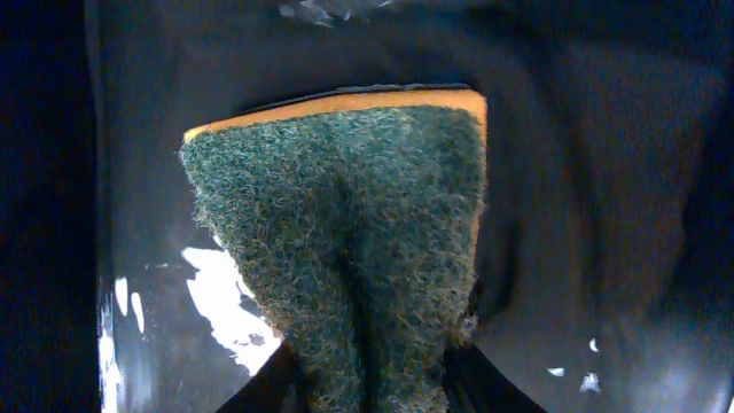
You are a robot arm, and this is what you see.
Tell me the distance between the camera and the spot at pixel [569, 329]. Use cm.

10.3 cm, roughly.

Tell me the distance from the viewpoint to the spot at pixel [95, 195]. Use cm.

That's 9.5 cm.

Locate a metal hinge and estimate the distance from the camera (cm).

This photo doesn't show any metal hinge.

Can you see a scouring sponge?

yep

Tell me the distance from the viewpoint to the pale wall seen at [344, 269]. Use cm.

I don't see any pale wall in this image.

